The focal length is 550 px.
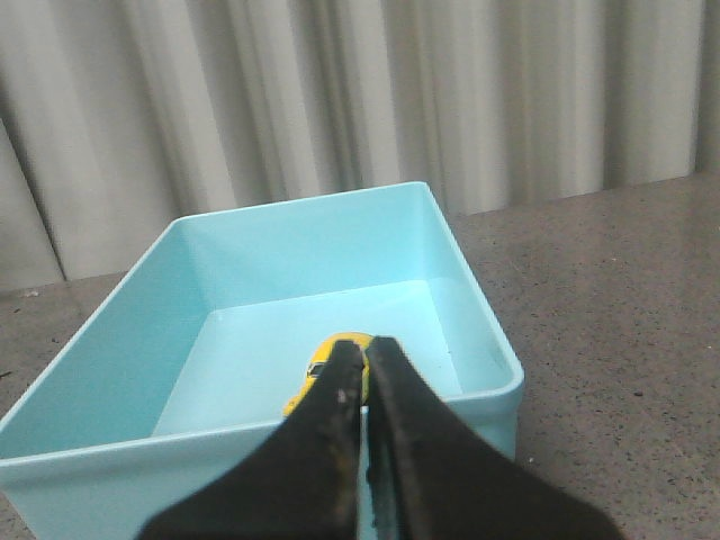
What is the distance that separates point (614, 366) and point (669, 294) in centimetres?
12.7

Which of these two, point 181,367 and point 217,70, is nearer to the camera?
point 181,367

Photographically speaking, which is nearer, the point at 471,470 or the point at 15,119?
the point at 471,470

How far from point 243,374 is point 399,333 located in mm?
130

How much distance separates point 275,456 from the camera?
68 millimetres

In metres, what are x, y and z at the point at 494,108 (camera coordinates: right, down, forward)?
(0.157, -0.164, 0.655)

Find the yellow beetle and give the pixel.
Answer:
(321,362)

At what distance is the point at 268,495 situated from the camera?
0.058m

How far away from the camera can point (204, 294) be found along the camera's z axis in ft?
1.738

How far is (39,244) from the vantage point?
659mm

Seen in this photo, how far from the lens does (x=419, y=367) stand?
1.360ft

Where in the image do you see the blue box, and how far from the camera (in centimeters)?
(315,253), 52.5 centimeters

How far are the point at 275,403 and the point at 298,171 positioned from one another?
0.347 metres

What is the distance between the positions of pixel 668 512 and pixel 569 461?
5.5 cm

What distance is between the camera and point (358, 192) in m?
0.505

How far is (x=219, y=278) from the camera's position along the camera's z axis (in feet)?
1.737

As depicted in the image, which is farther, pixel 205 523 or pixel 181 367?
pixel 181 367

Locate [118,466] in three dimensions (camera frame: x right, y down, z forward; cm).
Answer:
(-10.3, 9.3, 23.8)

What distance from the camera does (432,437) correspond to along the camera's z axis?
2.89 inches
